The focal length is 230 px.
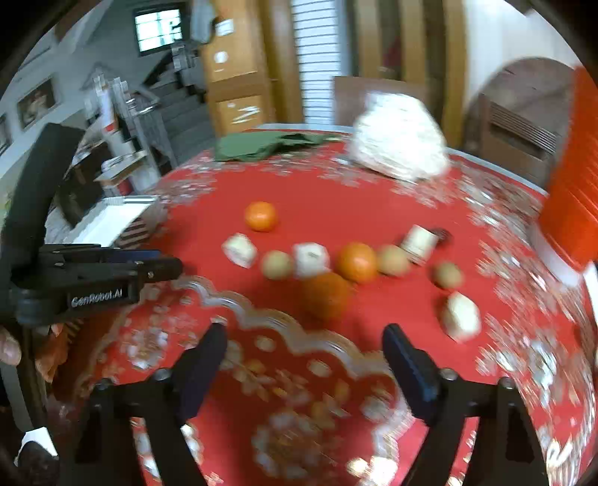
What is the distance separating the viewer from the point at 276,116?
90.5cm

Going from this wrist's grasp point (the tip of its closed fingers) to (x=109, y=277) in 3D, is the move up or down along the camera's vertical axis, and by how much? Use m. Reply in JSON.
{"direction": "up", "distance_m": 0.030}

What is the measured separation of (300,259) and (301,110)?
1.022m

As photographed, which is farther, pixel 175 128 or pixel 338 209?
pixel 175 128

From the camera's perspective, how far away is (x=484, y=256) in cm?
19.3

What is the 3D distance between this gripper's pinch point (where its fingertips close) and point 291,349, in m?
0.039

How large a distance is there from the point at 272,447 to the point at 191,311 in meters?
0.132

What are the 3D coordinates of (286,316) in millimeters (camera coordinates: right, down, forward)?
(-11, 40, 178)

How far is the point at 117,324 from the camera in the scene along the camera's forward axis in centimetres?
18.1

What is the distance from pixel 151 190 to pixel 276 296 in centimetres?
39.4

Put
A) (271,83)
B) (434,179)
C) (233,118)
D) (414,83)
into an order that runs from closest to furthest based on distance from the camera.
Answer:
(434,179) → (414,83) → (271,83) → (233,118)

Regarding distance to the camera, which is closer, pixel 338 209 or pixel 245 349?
pixel 245 349

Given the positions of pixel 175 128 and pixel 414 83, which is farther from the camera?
pixel 175 128

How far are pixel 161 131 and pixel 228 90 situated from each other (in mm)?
1153

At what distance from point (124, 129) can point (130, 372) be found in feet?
9.438

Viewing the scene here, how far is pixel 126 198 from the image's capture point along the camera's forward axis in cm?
31.3

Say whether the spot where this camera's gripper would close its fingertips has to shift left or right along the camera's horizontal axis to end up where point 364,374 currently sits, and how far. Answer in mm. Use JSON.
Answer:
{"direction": "right", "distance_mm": 43}

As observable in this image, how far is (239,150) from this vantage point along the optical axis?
0.409m

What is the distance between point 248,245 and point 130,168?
95.37 inches

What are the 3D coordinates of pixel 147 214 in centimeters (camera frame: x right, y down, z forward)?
(-20.9, -7.0, 25.9)

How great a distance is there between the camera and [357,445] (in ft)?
0.355

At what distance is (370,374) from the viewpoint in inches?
5.51

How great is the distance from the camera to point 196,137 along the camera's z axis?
6.867 feet

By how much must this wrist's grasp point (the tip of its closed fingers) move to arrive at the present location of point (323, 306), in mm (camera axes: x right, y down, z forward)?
(14, -8, 27)

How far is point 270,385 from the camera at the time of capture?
14.2cm

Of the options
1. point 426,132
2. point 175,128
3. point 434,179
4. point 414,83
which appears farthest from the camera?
point 175,128

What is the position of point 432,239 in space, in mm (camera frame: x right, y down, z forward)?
(115, -23, 177)
